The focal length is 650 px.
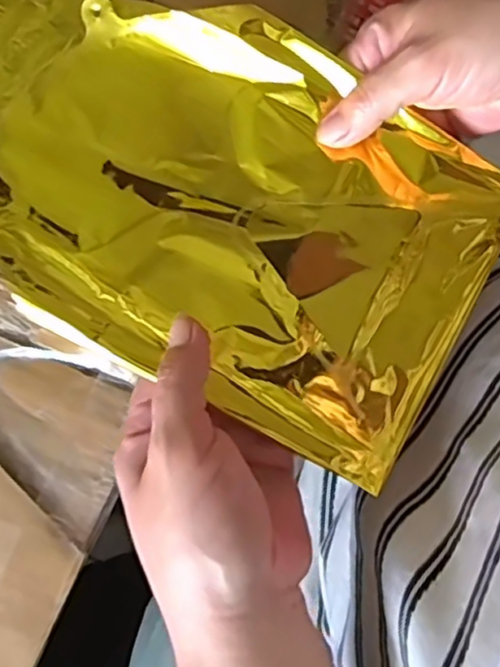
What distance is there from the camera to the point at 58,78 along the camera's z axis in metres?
0.301

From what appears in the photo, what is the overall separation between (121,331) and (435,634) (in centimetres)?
16.0

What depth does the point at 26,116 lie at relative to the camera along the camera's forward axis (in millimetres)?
300

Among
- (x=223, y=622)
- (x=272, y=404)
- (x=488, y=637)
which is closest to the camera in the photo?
(x=488, y=637)

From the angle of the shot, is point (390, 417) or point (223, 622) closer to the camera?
point (223, 622)

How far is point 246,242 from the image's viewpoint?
0.285 m

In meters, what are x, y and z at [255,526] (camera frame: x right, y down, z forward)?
(0.003, 0.067, 0.248)

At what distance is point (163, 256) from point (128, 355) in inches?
1.74

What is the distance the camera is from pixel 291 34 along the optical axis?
28.1 centimetres

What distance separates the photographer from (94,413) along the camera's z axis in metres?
0.305

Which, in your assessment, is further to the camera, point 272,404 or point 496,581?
point 272,404

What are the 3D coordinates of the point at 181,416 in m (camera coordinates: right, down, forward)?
(-0.024, 0.028, 0.245)

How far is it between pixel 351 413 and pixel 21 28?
0.240m

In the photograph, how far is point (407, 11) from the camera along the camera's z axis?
0.879 feet

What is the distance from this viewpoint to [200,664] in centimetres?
23.9

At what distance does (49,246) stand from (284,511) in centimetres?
14.6

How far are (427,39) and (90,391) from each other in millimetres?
214

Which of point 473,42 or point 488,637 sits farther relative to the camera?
point 473,42

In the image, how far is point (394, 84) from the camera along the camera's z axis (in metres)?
0.262

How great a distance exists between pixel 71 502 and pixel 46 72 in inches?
7.82

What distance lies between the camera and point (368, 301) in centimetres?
28.4

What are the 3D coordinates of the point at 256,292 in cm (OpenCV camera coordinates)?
(0.3, -2.0, 28.3)

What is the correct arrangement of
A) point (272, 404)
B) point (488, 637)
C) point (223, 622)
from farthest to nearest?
point (272, 404)
point (223, 622)
point (488, 637)
